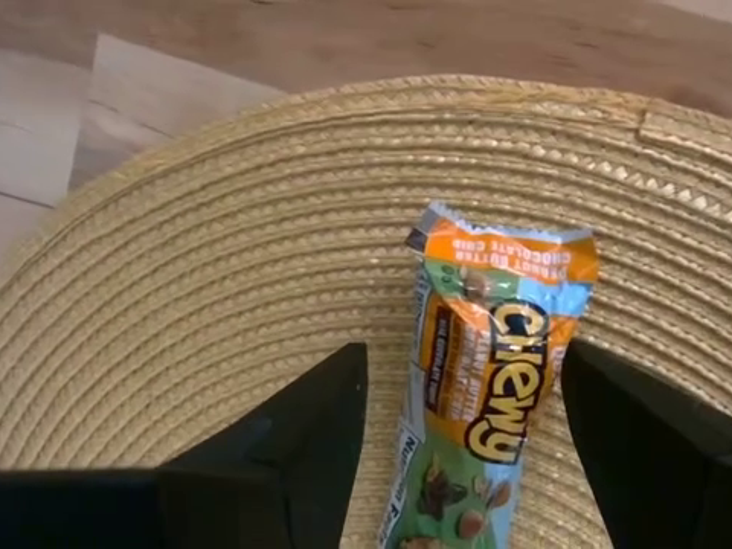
How far does the camera sit from point <156, 165>, in centimetres? Answer in JSON.
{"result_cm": 13.7}
How much distance lies between point <363, 507> and point <156, 165>, point to point, in centimetres? Answer in JSON.
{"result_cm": 10.8}
what is distance of point <363, 507> to the camera
In centimetres, please. Answer in JSON.
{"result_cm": 13.8}
Point <301, 325> is further than point <629, 389> by how much, in centimetres? Answer in JSON.
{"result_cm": 5.9}
Depth of point <237, 281> from the viewer, in centimetres? Answer in JSON.
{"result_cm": 13.7}
I need the actual distance from point <629, 389> to point <188, 60>, not the on-screen one. In centimetres, please. Answer in JSON.
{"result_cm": 12.8}
